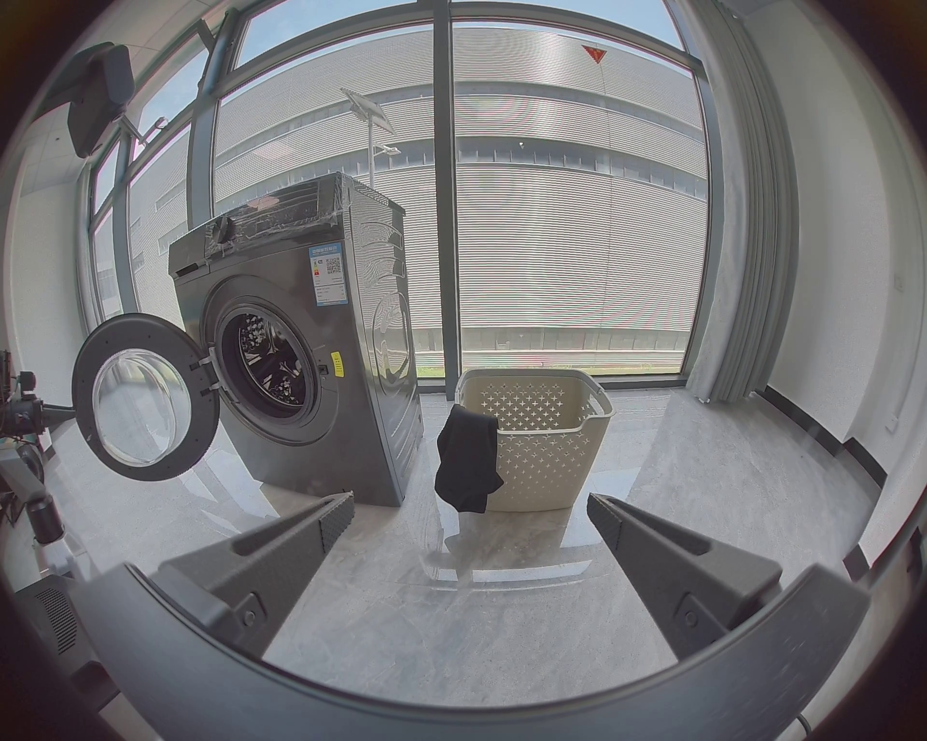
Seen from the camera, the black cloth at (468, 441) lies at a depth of 52 cm.
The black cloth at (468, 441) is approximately 13 cm in width.
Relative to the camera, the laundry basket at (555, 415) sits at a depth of 79 cm.
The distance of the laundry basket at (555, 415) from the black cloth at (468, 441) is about 39 cm.
